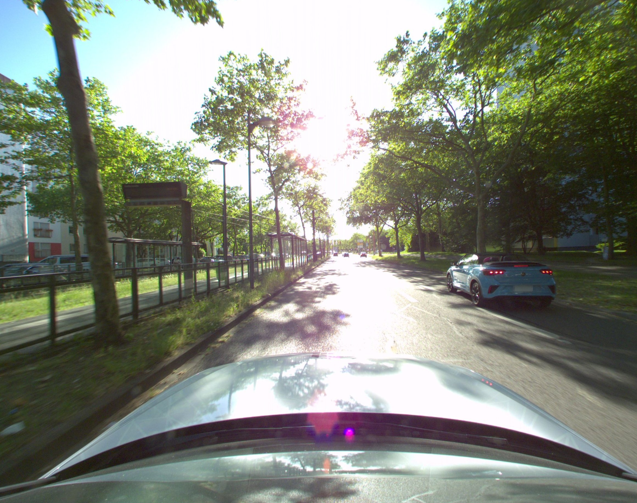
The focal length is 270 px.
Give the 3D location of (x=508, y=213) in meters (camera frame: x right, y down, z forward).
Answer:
(19.69, -3.88, 26.72)

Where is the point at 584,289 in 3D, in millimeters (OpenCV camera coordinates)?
(8750, 1250, 8370)

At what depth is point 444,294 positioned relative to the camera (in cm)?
898

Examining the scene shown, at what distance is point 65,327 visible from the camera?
4.42m

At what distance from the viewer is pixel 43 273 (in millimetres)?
3566

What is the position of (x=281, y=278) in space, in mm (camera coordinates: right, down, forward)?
(-1529, 1129, 11225)

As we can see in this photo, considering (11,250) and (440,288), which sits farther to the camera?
(11,250)

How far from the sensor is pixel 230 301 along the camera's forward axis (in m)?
7.27

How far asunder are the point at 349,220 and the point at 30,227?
1919 inches

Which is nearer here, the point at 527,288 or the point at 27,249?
the point at 527,288

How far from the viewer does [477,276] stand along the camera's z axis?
23.2 ft

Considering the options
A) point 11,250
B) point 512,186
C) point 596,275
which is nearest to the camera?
point 596,275

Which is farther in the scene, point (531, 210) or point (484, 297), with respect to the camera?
point (531, 210)

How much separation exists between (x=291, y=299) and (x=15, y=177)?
18382mm

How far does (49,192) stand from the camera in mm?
26798

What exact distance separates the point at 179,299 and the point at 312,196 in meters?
20.2

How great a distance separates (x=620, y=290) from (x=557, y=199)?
18.2 meters

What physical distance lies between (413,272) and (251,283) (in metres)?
12.3

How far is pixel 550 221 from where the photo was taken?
81.3 ft

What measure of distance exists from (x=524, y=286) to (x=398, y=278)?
8524mm

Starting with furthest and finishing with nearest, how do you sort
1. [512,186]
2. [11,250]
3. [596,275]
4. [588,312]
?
1. [11,250]
2. [512,186]
3. [596,275]
4. [588,312]

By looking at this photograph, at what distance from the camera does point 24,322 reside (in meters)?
4.95

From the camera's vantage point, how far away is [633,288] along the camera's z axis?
7.81 meters
